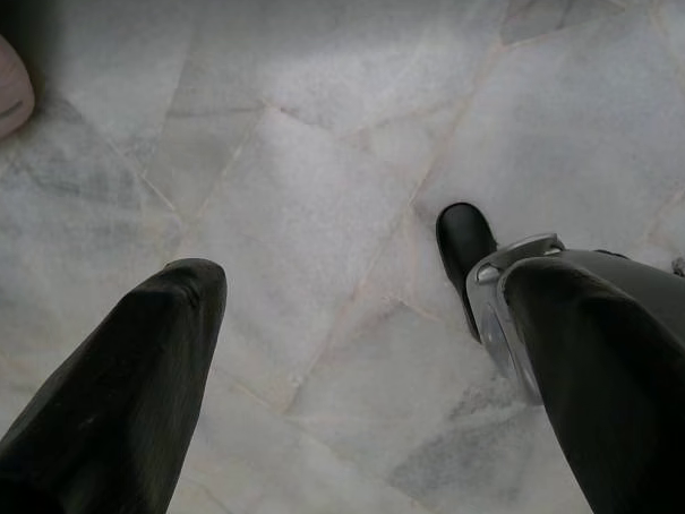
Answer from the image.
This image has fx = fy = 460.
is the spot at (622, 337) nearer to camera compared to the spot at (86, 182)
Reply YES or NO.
YES
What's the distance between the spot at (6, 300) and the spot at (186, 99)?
17.5 inches
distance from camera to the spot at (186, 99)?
25.2 inches
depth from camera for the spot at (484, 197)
23.4 inches
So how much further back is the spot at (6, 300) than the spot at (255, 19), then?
4.8 inches
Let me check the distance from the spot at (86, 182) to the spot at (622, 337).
29.8 inches
